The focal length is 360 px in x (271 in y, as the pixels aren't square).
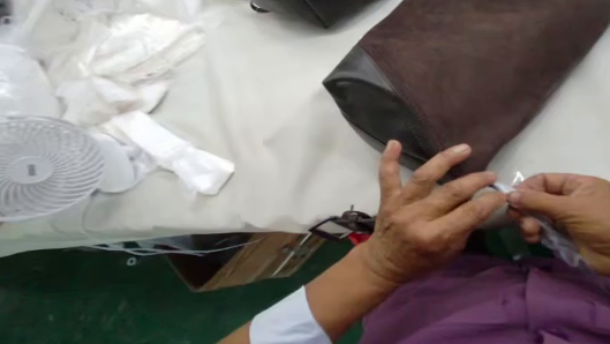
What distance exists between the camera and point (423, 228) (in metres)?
0.25

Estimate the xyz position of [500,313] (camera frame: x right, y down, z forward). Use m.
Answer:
(0.138, 0.131, 0.251)

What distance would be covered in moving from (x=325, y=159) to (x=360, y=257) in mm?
185

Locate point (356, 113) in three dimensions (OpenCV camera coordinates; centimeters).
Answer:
(5.1, -7.6, 34.1)

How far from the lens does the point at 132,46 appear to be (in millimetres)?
708

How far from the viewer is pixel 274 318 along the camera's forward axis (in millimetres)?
316

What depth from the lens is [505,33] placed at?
28.0cm

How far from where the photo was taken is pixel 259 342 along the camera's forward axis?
303 mm

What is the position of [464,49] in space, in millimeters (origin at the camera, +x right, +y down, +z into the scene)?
(141, -144, 285)

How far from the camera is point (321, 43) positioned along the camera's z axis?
533 millimetres

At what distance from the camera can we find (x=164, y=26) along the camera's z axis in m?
0.73

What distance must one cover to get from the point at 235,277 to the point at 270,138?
0.71 m

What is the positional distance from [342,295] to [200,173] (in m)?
0.32

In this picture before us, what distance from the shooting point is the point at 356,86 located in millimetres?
319

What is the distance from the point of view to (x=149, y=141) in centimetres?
62.5

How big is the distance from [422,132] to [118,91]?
1.916 ft
